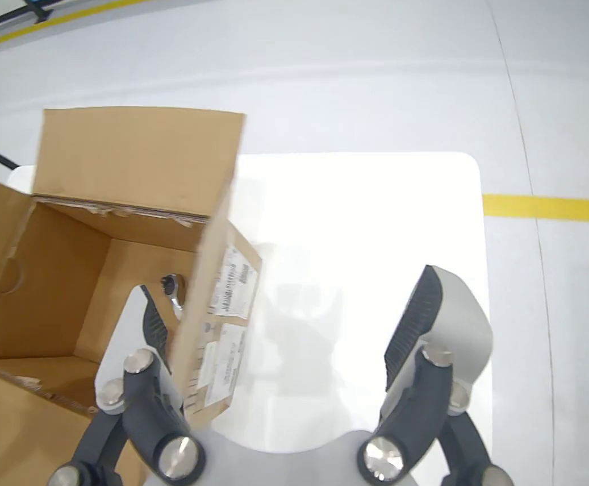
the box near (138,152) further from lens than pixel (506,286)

no

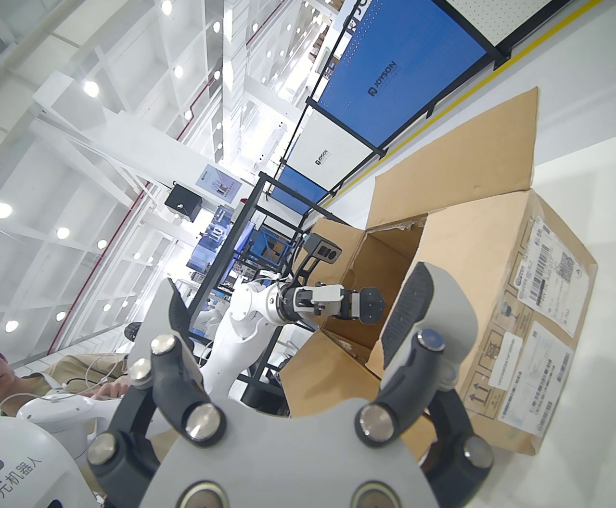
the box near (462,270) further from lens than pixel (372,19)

no

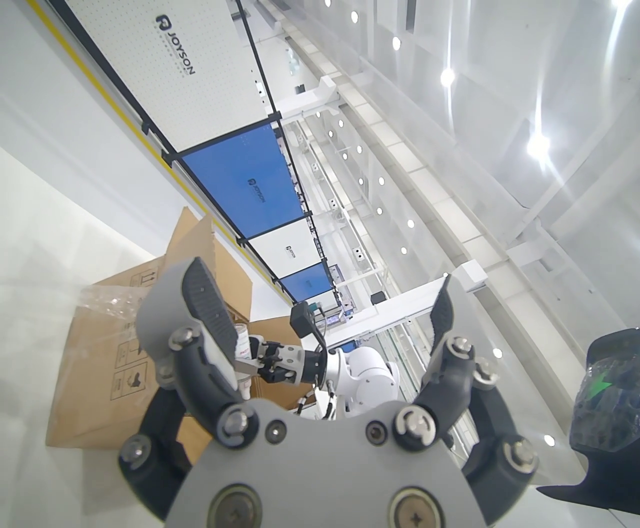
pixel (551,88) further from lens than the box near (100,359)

yes

